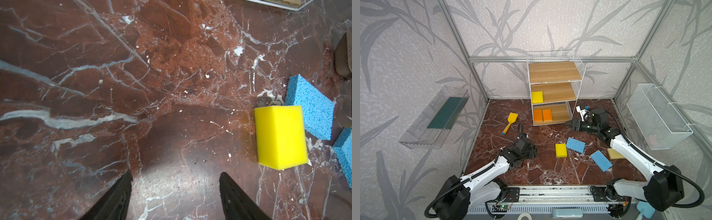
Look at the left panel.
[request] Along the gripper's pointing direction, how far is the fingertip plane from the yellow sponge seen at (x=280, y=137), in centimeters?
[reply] Approx. 8.0 centimeters.
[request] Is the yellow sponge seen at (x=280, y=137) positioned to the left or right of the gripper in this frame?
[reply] My answer: right.
